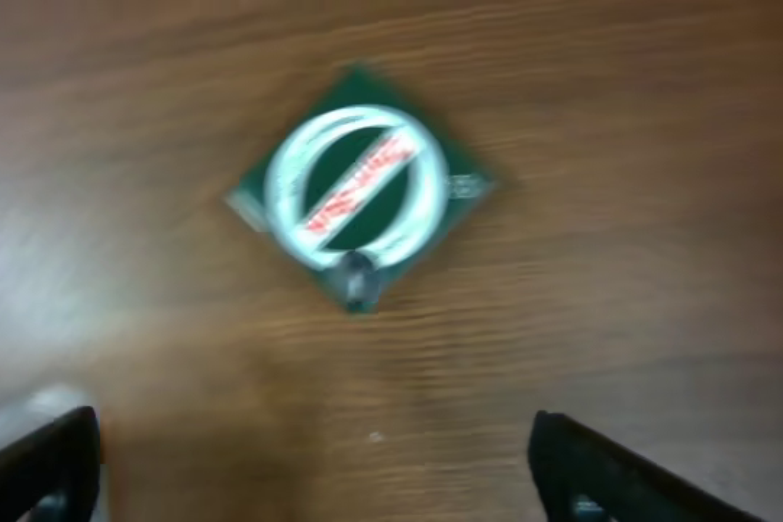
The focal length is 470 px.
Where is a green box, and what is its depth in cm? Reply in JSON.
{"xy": [366, 186], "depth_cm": 15.7}
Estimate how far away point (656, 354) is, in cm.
17.0
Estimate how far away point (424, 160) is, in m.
0.155
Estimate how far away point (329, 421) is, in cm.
18.0
